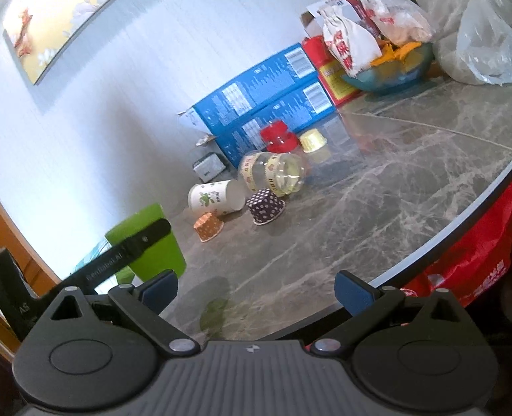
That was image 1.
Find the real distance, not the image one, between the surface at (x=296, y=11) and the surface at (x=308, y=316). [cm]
91.9 cm
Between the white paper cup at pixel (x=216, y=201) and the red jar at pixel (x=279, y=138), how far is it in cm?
19.3 cm
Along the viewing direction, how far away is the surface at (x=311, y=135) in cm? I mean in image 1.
41.3 cm
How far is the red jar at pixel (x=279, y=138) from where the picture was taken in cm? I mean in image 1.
47.9 cm
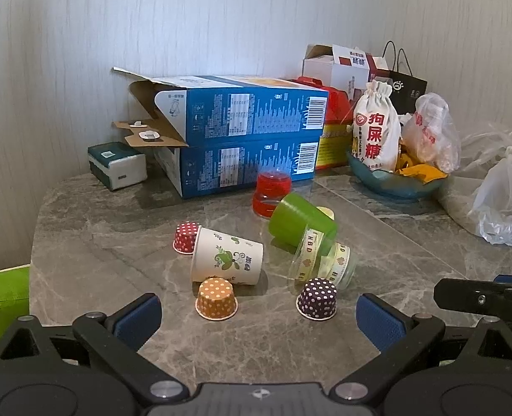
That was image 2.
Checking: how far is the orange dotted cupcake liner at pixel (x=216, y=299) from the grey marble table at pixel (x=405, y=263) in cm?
29.1 cm
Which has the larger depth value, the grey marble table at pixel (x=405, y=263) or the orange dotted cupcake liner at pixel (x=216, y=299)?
The grey marble table
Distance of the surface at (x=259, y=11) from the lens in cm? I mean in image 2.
70.3 cm
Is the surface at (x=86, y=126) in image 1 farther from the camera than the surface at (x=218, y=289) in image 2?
Yes
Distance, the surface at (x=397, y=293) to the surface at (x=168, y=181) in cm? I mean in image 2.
47.1 cm
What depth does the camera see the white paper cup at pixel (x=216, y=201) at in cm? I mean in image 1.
38.4 cm
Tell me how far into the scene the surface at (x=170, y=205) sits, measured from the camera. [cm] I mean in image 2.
53.7 cm
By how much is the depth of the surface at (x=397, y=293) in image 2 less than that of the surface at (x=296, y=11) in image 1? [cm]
28.9 cm
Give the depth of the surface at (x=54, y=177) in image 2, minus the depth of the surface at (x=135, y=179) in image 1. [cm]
-23.8 cm
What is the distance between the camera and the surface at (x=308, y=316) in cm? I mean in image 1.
16.2 cm
